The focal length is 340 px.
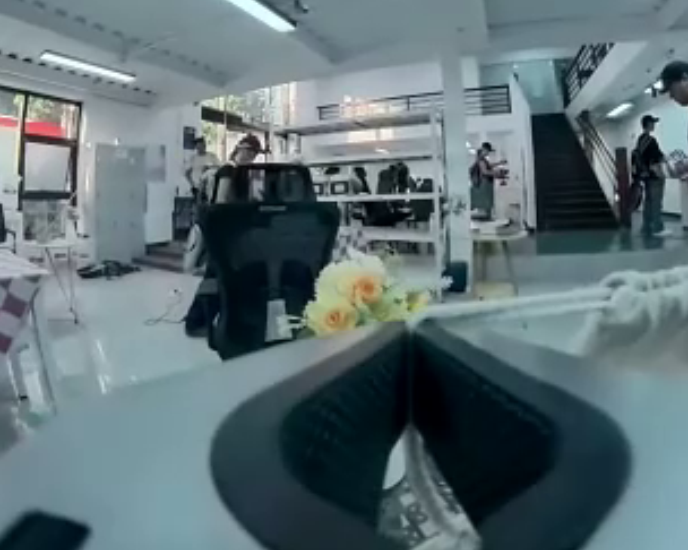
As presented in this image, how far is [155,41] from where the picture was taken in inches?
127.31

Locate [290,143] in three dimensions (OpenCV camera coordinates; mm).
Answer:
(-701, -1584, 4041)

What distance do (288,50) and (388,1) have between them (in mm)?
1620

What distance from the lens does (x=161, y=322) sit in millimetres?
3034

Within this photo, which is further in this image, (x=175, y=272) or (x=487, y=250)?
(x=175, y=272)

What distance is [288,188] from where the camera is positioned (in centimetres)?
125.5

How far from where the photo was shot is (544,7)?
2271 mm

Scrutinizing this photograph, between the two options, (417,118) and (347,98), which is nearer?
(417,118)

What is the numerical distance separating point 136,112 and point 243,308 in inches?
200.84

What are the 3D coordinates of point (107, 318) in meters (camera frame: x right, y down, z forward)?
(-2.184, 0.515, 3.087)

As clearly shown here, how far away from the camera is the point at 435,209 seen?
3134mm

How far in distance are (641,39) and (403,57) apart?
9.284ft

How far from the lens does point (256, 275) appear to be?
53.05 inches

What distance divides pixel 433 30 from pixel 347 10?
1057 millimetres

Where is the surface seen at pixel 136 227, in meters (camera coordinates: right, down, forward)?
(-3.272, -0.567, 5.171)

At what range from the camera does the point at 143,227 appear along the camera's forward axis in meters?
5.282

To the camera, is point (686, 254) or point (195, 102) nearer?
point (686, 254)

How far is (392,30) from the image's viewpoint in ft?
10.008

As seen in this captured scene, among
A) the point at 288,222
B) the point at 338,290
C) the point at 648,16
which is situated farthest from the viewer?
the point at 648,16

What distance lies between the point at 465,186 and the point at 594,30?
232.9 cm

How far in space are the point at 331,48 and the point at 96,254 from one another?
4408 millimetres

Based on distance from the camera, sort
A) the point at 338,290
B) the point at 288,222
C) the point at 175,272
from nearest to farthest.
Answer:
the point at 338,290, the point at 288,222, the point at 175,272

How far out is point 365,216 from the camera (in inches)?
169.61
